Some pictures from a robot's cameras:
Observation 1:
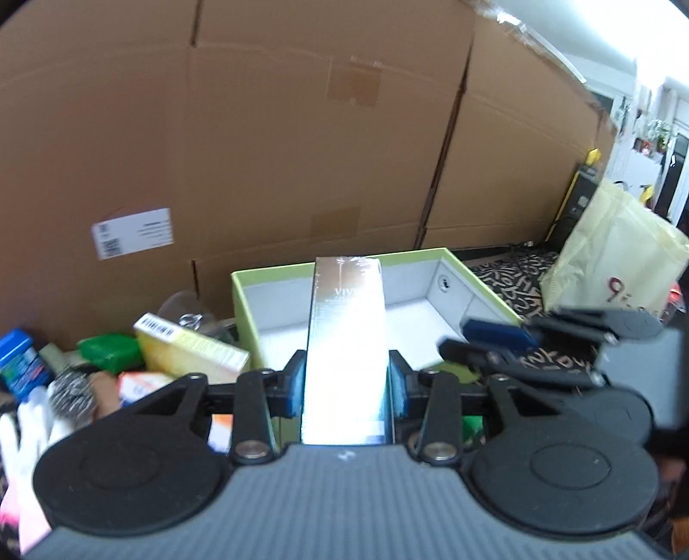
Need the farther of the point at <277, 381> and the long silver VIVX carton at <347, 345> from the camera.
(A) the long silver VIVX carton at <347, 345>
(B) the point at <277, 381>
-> (A)
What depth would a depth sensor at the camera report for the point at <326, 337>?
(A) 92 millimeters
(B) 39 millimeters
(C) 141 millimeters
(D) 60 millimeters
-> (C)
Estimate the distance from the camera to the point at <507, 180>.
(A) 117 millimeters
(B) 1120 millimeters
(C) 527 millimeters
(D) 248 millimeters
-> (C)
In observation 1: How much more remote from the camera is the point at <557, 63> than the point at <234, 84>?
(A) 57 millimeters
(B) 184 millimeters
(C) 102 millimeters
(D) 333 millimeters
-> (B)
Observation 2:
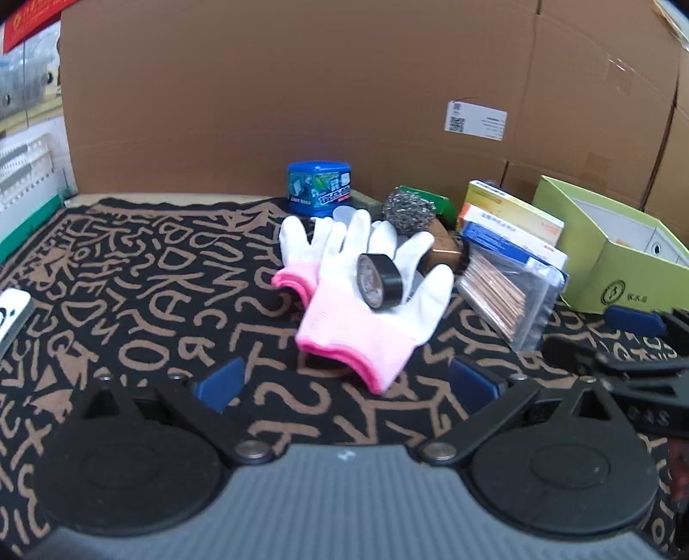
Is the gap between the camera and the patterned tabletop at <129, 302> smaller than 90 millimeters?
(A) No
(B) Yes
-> (A)
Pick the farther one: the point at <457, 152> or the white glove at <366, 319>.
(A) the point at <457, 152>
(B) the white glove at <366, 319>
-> (A)
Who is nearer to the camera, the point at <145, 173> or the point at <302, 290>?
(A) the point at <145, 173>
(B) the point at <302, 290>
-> (B)
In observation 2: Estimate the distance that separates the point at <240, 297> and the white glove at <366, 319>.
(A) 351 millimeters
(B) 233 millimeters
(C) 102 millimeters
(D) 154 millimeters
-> (C)
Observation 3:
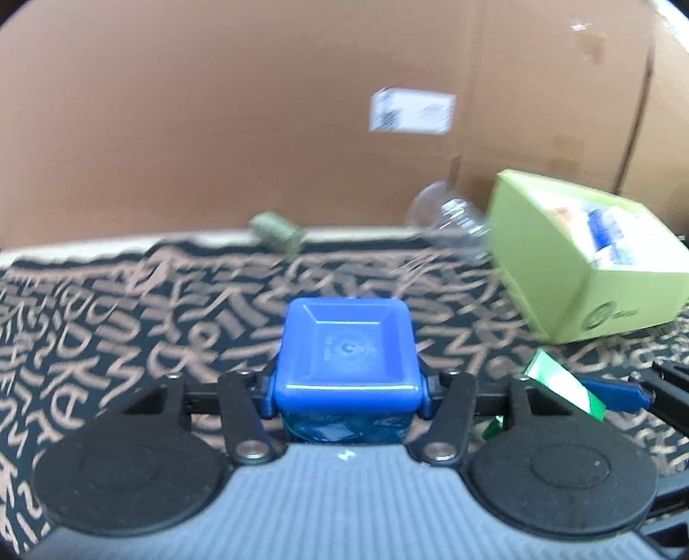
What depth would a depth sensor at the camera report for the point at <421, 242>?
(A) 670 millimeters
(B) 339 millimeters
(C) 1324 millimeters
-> (B)
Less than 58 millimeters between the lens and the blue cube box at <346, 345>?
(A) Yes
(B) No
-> (B)
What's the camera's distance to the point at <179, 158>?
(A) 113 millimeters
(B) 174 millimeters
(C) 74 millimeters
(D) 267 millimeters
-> (D)
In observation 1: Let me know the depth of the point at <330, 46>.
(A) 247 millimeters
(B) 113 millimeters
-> (A)
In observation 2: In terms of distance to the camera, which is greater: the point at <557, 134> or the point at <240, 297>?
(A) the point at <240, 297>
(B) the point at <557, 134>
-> (B)
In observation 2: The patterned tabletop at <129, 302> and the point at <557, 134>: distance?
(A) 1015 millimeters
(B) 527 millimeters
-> (B)
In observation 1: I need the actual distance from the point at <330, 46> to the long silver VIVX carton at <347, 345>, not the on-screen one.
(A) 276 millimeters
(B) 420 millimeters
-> (A)
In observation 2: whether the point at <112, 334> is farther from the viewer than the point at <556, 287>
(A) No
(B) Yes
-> (A)
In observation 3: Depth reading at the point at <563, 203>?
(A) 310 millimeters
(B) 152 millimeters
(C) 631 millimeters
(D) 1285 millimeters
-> (A)
